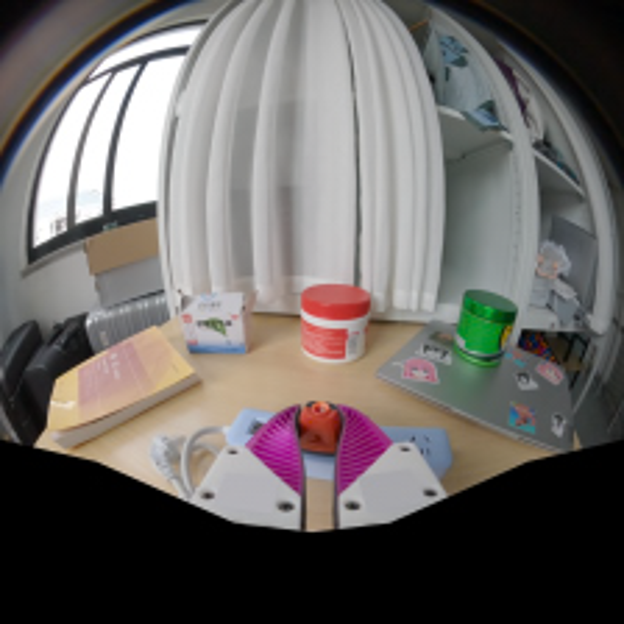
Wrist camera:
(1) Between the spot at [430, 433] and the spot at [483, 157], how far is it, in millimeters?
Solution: Close to 705 millimeters.
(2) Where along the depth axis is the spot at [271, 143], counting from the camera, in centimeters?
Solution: That's 31.2 centimeters.
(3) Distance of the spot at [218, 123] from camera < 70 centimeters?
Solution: Yes.
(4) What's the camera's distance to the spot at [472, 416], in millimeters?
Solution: Approximately 200 millimeters.
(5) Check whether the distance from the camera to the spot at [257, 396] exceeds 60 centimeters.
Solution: No.
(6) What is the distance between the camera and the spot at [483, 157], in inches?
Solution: Maybe 17.2 inches.
